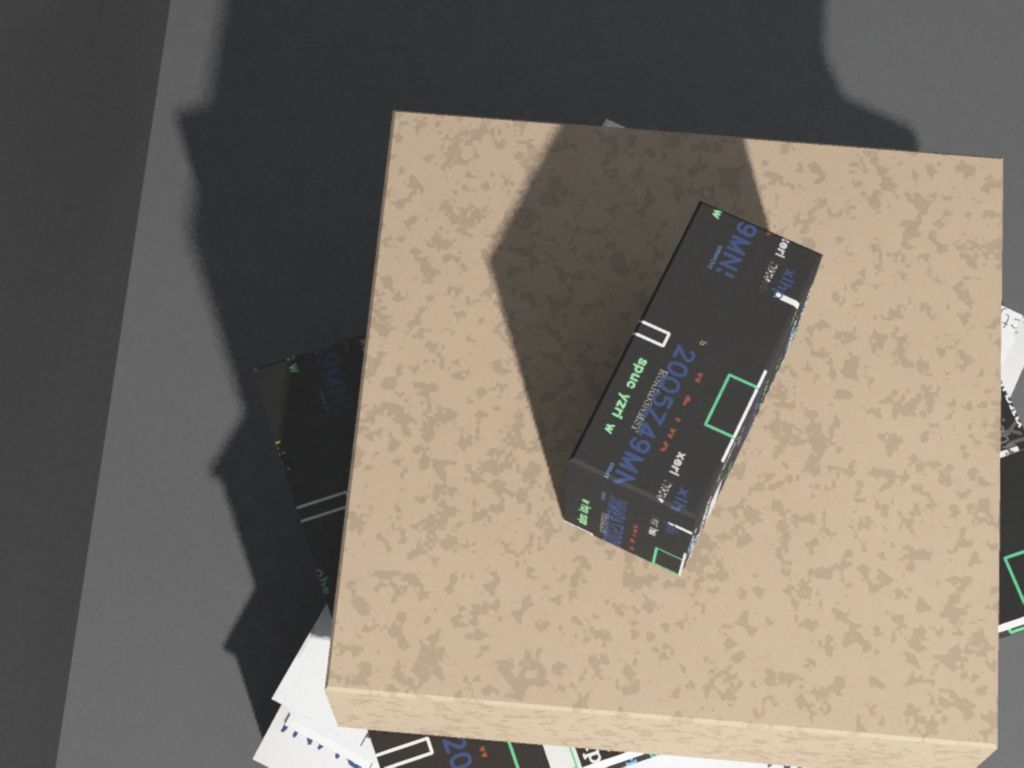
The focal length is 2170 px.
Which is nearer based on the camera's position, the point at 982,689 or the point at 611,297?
the point at 982,689

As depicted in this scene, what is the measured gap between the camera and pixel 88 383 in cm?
61.5

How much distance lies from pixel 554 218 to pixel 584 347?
0.034 metres

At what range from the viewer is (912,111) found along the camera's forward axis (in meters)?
0.680

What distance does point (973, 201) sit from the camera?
0.524m

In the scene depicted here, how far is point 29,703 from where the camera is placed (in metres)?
0.573

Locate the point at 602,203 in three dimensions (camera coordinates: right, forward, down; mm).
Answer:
(22, 524, -44)

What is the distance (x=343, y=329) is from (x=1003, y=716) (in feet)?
0.733

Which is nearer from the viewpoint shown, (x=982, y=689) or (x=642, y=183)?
(x=982, y=689)

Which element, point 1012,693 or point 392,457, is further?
point 1012,693

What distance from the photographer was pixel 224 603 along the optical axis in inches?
24.62

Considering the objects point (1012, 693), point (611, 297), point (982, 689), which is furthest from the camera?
point (1012, 693)

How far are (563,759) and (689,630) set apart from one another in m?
0.055

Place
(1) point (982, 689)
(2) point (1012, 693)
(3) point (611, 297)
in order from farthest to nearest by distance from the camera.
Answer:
(2) point (1012, 693) → (3) point (611, 297) → (1) point (982, 689)

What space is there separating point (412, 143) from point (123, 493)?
167 mm

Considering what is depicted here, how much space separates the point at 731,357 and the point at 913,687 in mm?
88

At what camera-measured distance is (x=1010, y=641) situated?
2.039 ft

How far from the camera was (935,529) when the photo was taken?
496 millimetres

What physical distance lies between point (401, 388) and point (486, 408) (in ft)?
0.067

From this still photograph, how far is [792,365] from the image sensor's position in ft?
1.673

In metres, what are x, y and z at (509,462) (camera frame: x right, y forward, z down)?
(-0.001, 0.502, 0.018)

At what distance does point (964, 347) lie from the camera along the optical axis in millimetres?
511

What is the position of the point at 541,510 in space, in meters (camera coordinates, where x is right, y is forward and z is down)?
(0.007, 0.498, 0.029)
